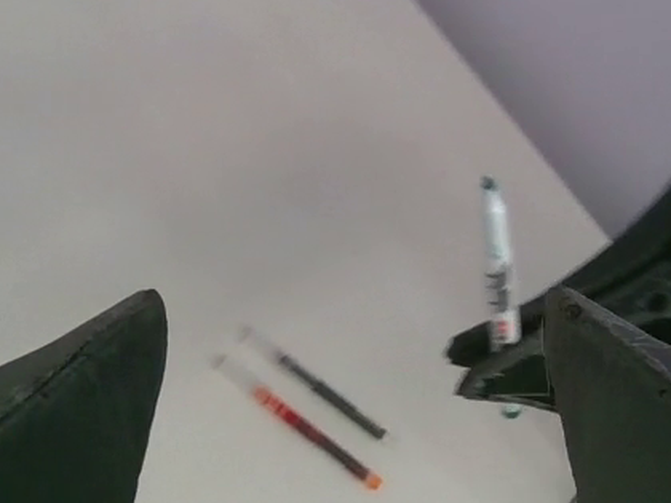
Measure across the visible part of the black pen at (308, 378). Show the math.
True size ≈ 13.4 cm
Edge pixels: (242, 330), (383, 434)
Size in pixels = √((383 − 242)² + (434 − 330)²) = 175 px
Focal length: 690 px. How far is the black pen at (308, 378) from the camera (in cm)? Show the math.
Distance = focal length × true size / size in pixels = 690 × 13.4 / 175 = 52.8 cm
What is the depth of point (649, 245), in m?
0.276
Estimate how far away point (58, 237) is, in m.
0.480
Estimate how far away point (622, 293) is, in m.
0.274
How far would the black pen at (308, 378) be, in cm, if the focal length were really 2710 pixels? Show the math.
Distance = focal length × true size / size in pixels = 2710 × 13.4 / 175 = 207.5 cm
